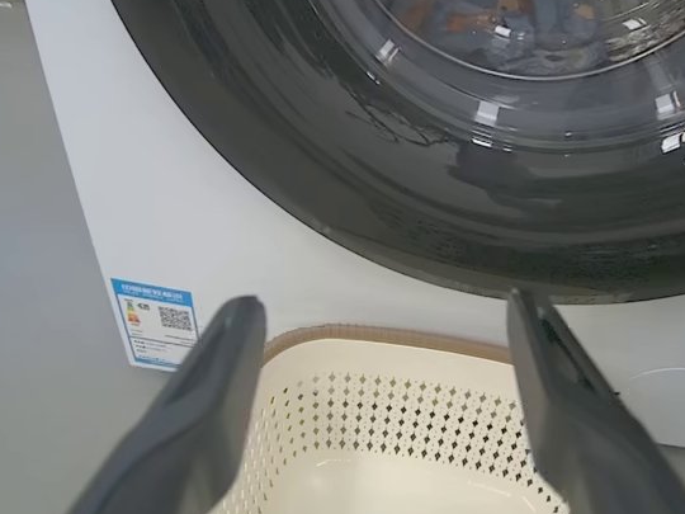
The point at column 223, row 67 sits 346 mm from the camera.
Looking through the camera, the point at column 312, row 480 is about 561 mm away.
The photo places the point at column 420, row 212 at a depth of 383 mm.
In this image, the depth of the point at column 212, row 0 is roughly 326 mm.
From the viewpoint of this photo, the point at column 632, row 160 is 351 mm away.
The point at column 241, row 76 is at a depth of 349 mm.
